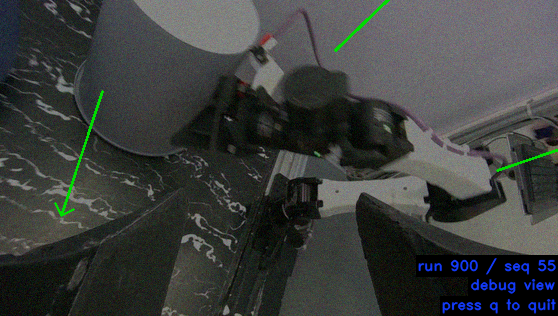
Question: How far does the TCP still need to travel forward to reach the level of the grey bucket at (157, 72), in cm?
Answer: 22.0 cm

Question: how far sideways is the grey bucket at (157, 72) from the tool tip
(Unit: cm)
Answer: 14.1 cm to the left

